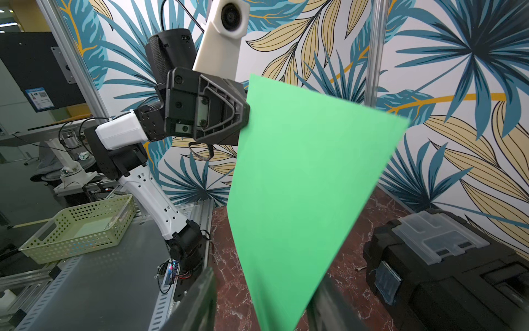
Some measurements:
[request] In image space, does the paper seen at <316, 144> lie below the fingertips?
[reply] no
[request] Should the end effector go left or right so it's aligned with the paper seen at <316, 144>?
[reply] right
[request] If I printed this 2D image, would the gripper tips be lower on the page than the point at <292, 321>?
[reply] no
